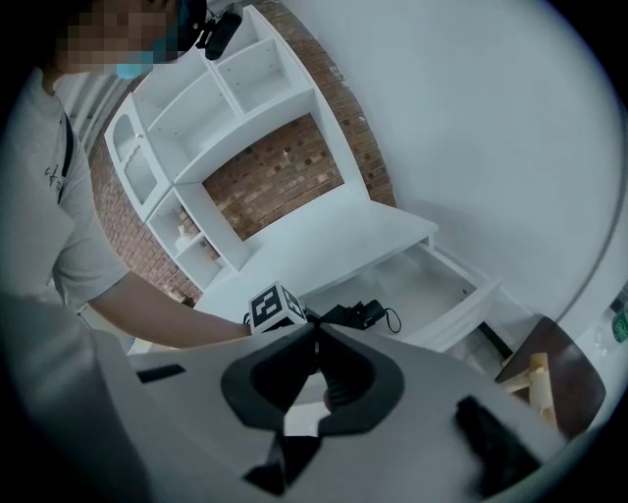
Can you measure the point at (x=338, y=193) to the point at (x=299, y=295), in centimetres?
approx. 63.2 centimetres
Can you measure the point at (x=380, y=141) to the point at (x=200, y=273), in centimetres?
approx. 131.2 centimetres
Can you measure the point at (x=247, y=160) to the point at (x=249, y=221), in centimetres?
approx. 37.1 centimetres
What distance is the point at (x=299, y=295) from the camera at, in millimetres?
approx. 327 millimetres
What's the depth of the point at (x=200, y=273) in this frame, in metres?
approx. 0.727 metres
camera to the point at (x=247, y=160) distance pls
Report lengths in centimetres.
approx. 73.8 centimetres
